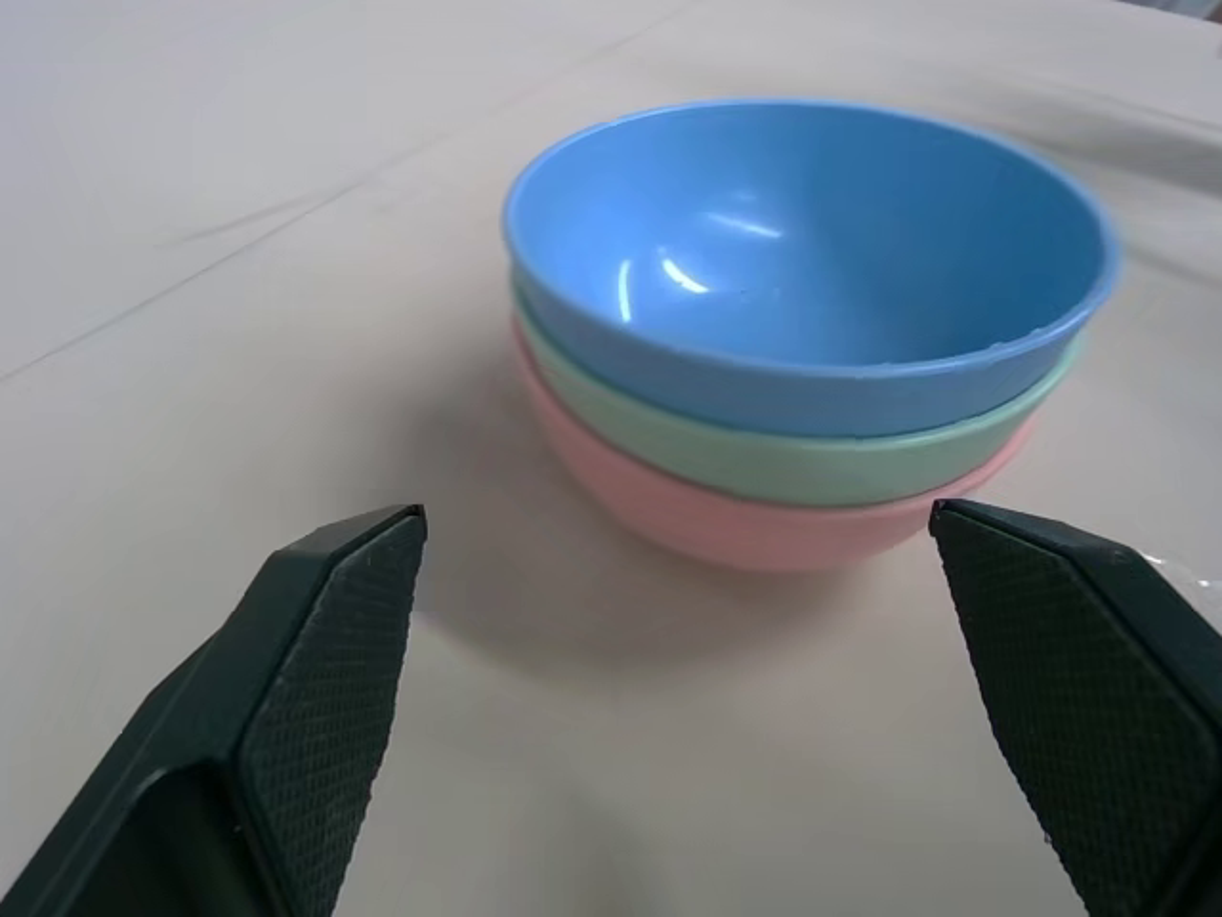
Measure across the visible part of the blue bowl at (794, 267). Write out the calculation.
True span ≈ 12.1 cm
Endpoints: (515, 260), (1114, 275)
Apparent span = √((1114 − 515)² + (275 − 260)²) = 599 px
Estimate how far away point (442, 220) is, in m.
0.305
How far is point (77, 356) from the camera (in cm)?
24.8
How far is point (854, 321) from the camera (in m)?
0.218
